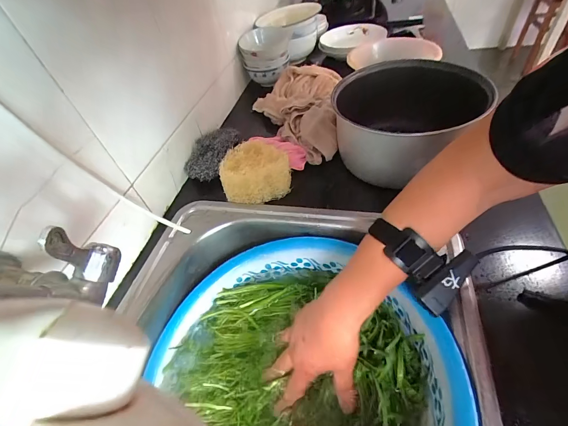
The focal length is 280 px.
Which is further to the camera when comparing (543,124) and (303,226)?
(303,226)

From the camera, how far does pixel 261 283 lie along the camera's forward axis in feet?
1.440

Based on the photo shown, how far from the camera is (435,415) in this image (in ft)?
0.927

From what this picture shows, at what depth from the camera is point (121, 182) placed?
374 mm

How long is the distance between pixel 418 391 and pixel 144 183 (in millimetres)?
433

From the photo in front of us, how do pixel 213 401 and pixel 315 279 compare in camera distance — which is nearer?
pixel 213 401

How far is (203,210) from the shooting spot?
45.4 cm

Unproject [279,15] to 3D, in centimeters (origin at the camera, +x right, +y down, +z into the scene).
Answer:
(-1.4, -55.5, 79.8)

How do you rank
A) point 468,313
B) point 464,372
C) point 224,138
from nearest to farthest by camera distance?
1. point 464,372
2. point 468,313
3. point 224,138

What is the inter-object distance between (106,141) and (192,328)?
1.071 m

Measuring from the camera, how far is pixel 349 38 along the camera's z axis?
2.588 feet

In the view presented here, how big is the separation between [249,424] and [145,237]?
287mm

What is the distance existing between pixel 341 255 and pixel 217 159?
0.879 feet

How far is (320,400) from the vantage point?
0.335 metres

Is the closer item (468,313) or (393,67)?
(468,313)

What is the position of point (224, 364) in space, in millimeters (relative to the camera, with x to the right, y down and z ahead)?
(-79, 204, 382)

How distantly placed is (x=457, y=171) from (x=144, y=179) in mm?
393

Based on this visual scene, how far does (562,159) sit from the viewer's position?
0.667 ft

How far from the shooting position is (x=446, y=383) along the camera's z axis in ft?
0.879

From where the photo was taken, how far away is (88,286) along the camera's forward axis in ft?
0.708

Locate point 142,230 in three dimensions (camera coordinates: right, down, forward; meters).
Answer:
(-0.208, 0.025, 0.419)

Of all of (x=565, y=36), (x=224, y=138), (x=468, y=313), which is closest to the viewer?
(x=468, y=313)
